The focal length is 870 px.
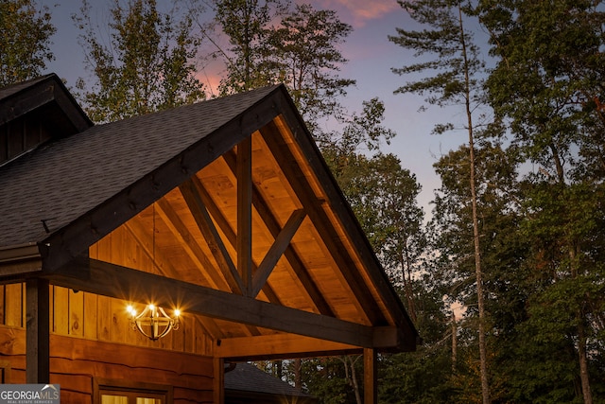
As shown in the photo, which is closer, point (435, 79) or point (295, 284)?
point (295, 284)

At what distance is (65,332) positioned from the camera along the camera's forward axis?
8.42 metres

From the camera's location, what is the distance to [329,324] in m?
9.19

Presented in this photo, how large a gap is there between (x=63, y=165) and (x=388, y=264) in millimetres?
30106

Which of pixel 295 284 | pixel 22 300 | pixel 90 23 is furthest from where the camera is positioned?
pixel 90 23

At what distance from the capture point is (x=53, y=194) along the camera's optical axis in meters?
6.64

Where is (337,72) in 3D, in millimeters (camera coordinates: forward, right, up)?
(29391, 1163, 4367)

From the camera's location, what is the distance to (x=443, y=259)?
3694 cm

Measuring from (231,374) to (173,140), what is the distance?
785 cm

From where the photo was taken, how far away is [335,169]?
26734 mm

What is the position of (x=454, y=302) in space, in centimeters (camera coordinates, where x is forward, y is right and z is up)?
(3541, 616, -407)

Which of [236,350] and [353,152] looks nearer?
[236,350]

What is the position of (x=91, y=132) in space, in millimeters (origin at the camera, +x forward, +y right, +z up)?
(9555, -2316, 756)

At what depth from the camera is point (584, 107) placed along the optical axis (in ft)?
86.8

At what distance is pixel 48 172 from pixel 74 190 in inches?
48.2

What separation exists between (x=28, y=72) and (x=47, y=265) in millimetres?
23095

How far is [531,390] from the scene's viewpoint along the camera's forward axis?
1129 inches

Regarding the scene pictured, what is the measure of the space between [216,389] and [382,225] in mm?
25646

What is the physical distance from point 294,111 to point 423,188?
29.8m

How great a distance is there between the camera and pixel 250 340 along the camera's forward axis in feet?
34.1

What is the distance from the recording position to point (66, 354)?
842 cm

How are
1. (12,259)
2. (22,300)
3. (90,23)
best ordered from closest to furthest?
1. (12,259)
2. (22,300)
3. (90,23)

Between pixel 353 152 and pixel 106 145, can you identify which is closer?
pixel 106 145
